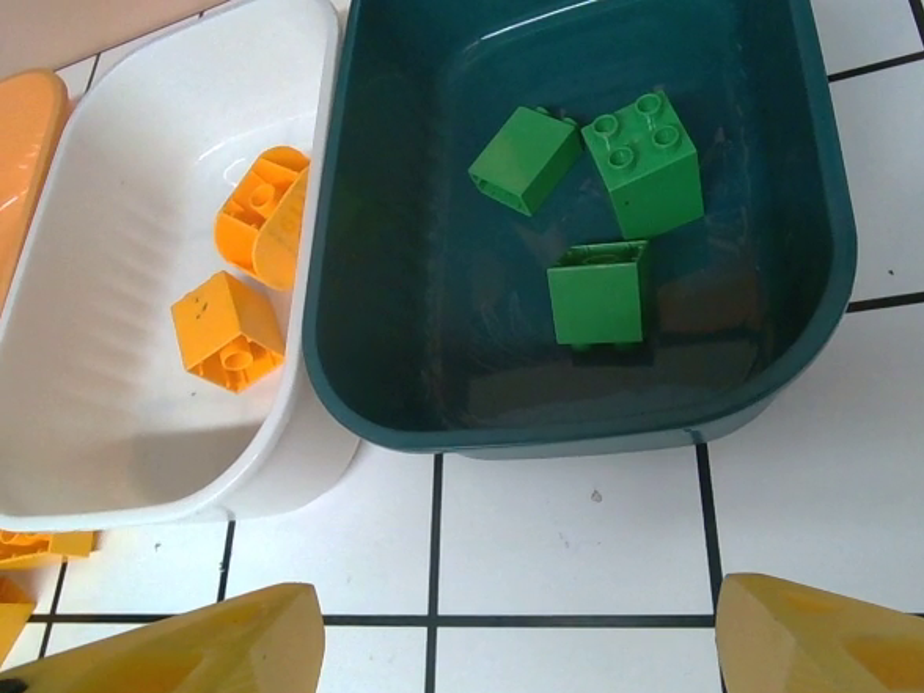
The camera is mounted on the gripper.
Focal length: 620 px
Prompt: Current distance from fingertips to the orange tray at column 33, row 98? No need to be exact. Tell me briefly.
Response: roughly 43 cm

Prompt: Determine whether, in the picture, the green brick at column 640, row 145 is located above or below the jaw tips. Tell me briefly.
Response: The green brick at column 640, row 145 appears above the jaw tips in the picture.

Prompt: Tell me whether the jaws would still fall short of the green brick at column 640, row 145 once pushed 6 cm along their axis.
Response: Yes.

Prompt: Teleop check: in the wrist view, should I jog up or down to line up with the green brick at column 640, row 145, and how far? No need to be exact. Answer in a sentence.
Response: Moving 5 cm up aligns it.

